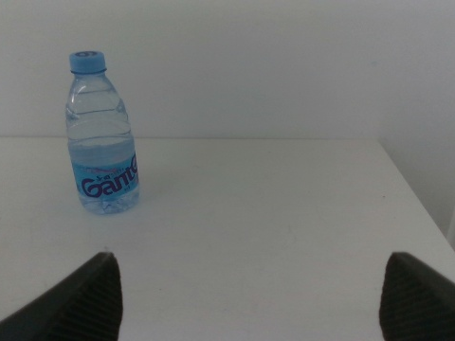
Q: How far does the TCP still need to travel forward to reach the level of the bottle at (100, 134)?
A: 306 mm from the fingertips.
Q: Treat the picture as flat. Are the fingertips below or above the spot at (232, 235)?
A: In the picture, the fingertips are below the spot at (232, 235).
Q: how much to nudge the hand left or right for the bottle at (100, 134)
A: For the bottle at (100, 134): 133 mm left.
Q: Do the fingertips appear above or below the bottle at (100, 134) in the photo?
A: In the photo, the fingertips are below the bottle at (100, 134).
